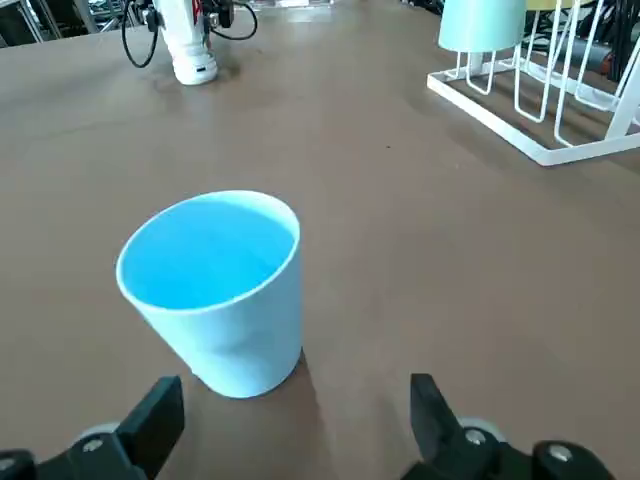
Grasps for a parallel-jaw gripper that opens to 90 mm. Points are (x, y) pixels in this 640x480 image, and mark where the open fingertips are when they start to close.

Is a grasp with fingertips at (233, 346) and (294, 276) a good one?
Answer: No

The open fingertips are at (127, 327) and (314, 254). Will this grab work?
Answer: Yes

